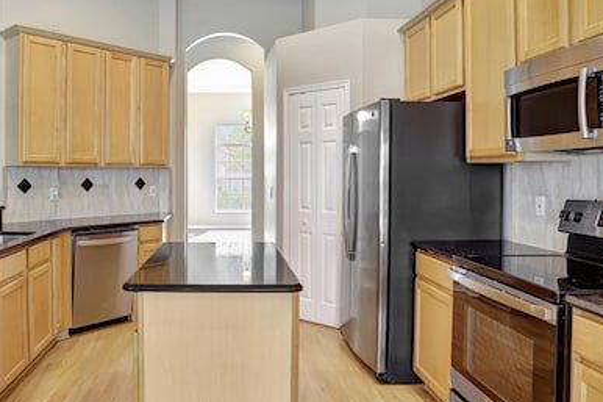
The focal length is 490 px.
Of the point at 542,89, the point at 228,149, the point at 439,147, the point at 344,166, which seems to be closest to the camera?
the point at 542,89

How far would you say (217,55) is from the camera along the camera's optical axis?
20.2 ft

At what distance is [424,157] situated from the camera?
314 centimetres

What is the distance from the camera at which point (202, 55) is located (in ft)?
20.1

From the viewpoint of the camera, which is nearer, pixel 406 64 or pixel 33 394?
pixel 33 394

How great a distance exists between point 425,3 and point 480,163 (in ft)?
6.05

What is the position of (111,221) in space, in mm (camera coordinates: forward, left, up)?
(4024, 1623, -176)

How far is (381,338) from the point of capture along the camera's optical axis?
128 inches

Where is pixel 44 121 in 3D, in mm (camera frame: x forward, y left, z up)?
(3638, 2054, 634)

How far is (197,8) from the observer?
5.05 meters

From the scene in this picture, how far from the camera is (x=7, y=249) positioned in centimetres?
262

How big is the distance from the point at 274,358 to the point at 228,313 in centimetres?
25

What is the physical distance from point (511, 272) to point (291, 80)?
9.25 feet

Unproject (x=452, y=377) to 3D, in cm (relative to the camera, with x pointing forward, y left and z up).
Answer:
(266, -72, -87)

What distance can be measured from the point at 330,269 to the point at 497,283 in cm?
212

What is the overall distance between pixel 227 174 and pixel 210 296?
8729mm

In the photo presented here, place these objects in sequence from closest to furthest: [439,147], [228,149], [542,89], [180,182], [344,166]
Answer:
[542,89]
[439,147]
[344,166]
[180,182]
[228,149]

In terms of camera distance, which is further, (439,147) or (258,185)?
(258,185)

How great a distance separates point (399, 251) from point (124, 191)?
8.97 ft

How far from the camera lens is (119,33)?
448 centimetres

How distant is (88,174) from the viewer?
432cm

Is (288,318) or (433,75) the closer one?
(288,318)

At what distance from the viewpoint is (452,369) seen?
2658mm
